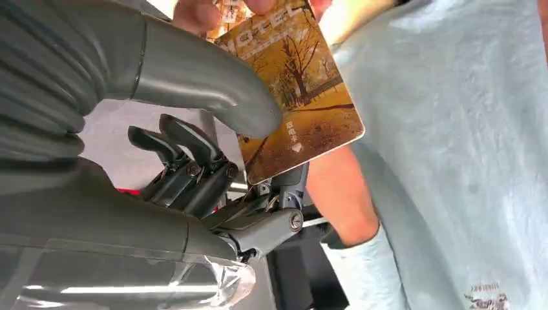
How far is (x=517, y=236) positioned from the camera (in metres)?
0.39

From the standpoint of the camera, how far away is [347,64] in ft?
1.58

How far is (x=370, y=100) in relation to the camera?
0.46m
